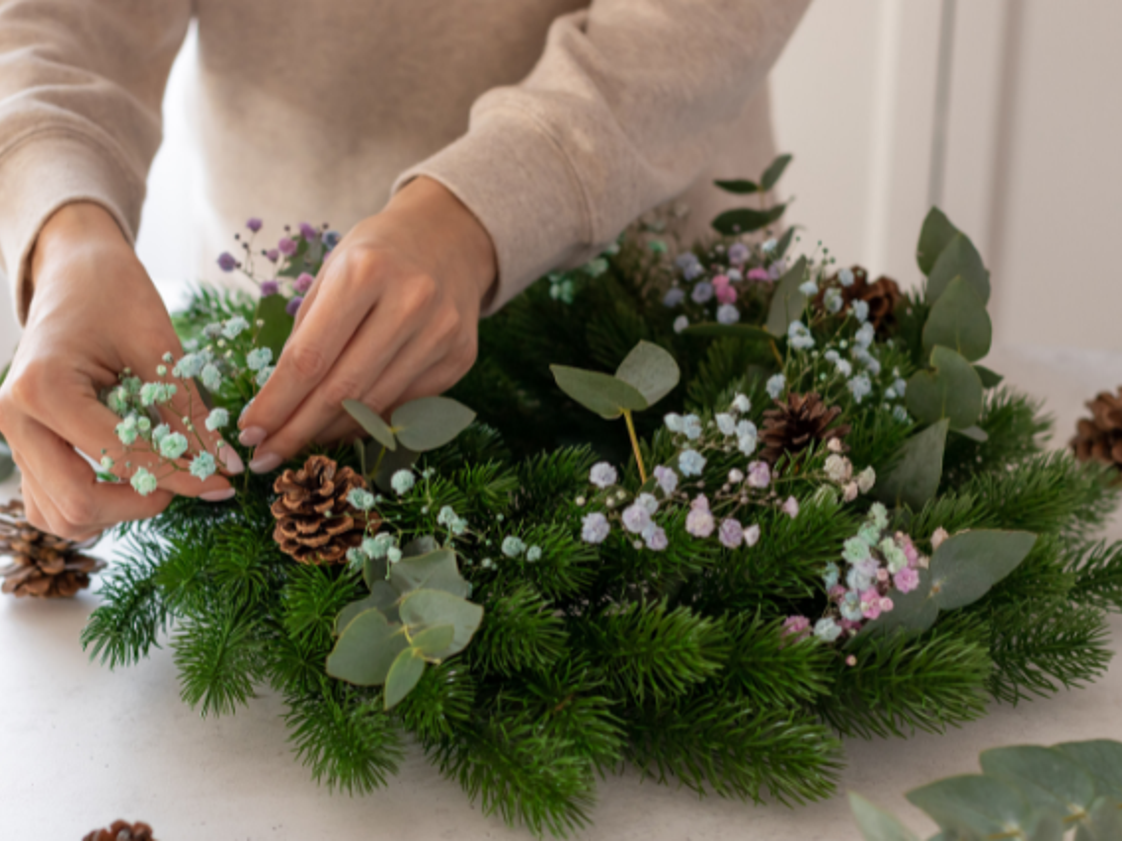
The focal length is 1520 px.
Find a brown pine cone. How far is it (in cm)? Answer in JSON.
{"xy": [38, 557], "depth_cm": 72.4}
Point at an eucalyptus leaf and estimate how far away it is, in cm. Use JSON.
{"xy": [974, 565], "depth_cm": 57.0}
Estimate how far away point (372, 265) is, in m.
0.63
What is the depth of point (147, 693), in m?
0.65
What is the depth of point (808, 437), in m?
0.61
